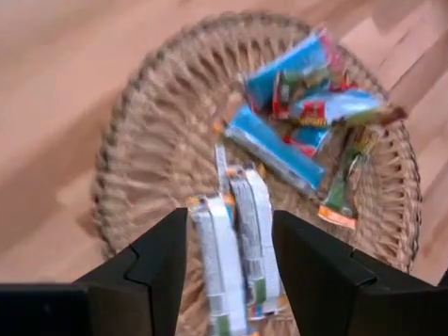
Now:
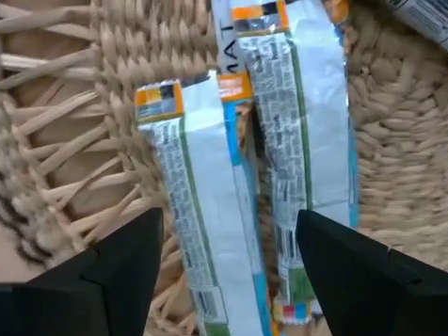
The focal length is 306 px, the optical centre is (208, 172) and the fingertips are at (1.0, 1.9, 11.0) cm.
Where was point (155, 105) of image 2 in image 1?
[197, 206]
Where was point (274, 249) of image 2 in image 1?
[244, 275]
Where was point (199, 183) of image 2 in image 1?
[218, 237]
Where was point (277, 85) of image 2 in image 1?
[245, 198]
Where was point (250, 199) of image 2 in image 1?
[237, 244]
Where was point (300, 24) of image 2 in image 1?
[251, 178]
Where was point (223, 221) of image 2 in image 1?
[227, 255]
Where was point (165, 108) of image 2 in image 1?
[201, 207]
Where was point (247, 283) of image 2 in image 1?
[237, 288]
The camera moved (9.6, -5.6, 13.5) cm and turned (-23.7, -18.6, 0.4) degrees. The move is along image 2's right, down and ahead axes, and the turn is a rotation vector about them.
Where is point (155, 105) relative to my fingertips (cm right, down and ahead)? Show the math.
Same point in image 1: (197, 206)
Lens distortion: small
Corrected for the turn = (197, 206) rotated by (23.7, 18.6, -0.4) degrees = (302, 73)
Disparity in x = 302 - 155 = 147 px
Pixels from centre = 302 - 208 = 94 px
Depth = (focal length * move right - pixels from centre * move ahead) / disparity = (306 * 9.6 - 94 * 13.5) / 147 = (2937.6 - 1269) / 147 = 1668.6 / 147 = 11.4 cm
Right of the camera = (x - centre x) * depth / focal length = (155 - 208) * 11.4 / 306 = -2.0 cm
Down from the camera = (y - centre y) * depth / focal length = (105 - 172) * 11.4 / 306 = -2.5 cm
Offset = (right, down, depth) - fingertips = (-2.0, -2.5, 11.4) - (1.0, 1.9, 11.0) = (-3.0, -4.4, 0.4) cm
Between the fingers? no
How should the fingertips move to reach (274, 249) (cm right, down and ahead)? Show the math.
Same point in image 1: (244, 275)
Lens distortion: small
Corrected for the turn = (244, 275) rotated by (23.7, 18.6, -0.4) degrees = (350, 146)
Disparity in y = 146 - 249 = -103 px
Pixels from centre = 146 - 172 = -26 px
Depth = (focal length * move down - pixels from centre * move ahead) / disparity = (306 * (-5.6) - (-26) * 13.5) / (-103) = (-1713.6 - (-351)) / (-103) = -1362.6 / (-103) = 13.2 cm
Right of the camera = (x - centre x) * depth / focal length = (274 - 208) * 13.2 / 306 = 2.8 cm
Down from the camera = (y - centre y) * depth / focal length = (249 - 172) * 13.2 / 306 = 3.3 cm
Offset = (right, down, depth) - fingertips = (2.8, 3.3, 13.2) - (1.0, 1.9, 11.0) = (1.8, 1.4, 2.2) cm
Between the fingers? no
